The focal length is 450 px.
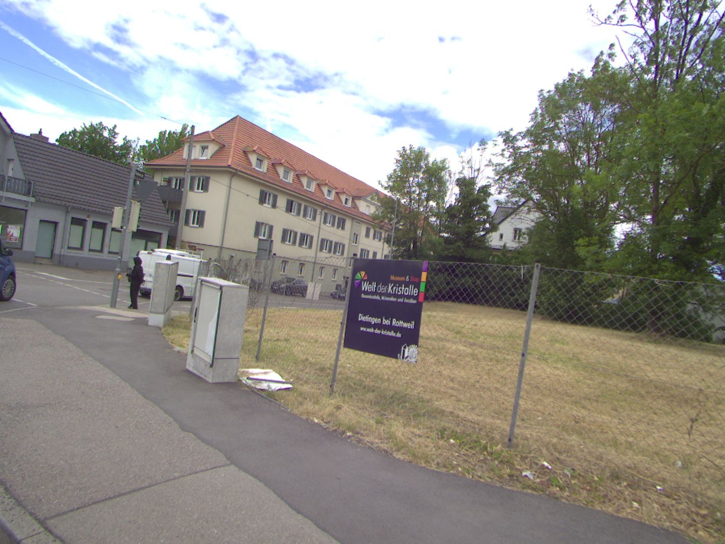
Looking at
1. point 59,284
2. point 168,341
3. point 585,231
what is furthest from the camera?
point 585,231

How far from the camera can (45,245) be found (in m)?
25.8

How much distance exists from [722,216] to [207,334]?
55.3 ft

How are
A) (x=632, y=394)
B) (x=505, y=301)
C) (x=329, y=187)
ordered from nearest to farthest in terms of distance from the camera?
(x=632, y=394)
(x=505, y=301)
(x=329, y=187)

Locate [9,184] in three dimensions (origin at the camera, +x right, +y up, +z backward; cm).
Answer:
(-2115, 503, -2672)

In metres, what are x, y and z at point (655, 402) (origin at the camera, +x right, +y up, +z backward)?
(4.17, -1.79, -6.37)

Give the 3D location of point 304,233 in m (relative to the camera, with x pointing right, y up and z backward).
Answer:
(-6.09, 3.86, -46.63)

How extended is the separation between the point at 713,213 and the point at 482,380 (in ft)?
43.9

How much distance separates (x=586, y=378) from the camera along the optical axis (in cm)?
755

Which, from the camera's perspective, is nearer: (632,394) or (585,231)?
(632,394)

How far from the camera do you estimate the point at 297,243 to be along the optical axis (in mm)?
45802

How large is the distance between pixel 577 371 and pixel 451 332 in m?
3.78

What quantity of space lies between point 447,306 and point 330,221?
2438cm

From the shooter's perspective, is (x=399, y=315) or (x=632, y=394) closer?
(x=399, y=315)

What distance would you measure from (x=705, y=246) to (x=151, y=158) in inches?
1857

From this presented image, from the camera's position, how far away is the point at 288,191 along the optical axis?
42.8 m

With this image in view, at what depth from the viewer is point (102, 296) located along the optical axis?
16.9 meters

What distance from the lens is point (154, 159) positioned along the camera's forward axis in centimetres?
4803

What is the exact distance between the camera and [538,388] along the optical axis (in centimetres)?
652

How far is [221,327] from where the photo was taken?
5032mm

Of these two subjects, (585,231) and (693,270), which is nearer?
(693,270)

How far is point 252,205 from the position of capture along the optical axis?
39582mm

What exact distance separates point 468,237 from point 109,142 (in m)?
31.0
